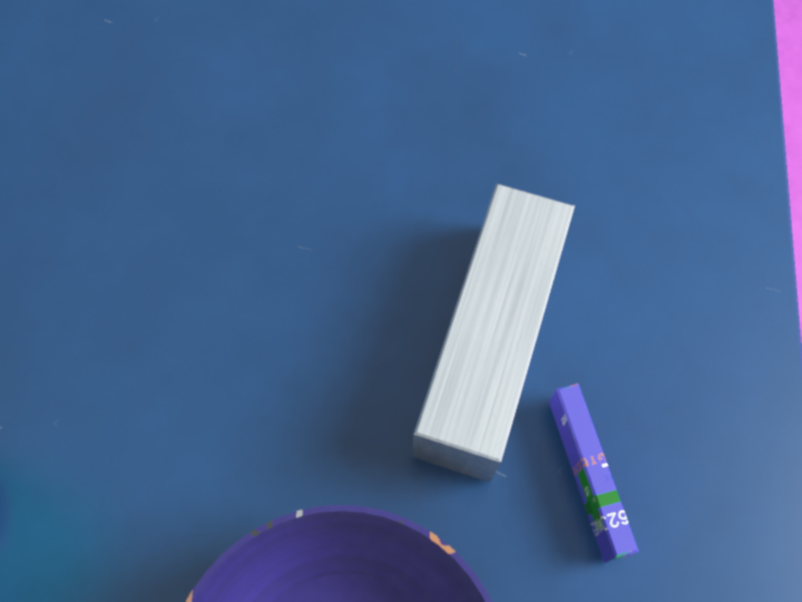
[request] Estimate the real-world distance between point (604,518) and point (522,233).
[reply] 10.0cm
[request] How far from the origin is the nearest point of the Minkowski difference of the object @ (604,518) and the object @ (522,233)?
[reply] 1.2cm
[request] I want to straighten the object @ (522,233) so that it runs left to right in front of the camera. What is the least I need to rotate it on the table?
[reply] 72 deg
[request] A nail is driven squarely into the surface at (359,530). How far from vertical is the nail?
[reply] 67 deg
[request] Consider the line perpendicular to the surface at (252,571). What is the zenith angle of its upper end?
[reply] 63 deg
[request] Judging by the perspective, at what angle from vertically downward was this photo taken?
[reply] 22 deg
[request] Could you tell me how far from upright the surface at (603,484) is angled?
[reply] 90 deg
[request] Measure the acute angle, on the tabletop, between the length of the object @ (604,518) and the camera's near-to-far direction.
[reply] 16 deg
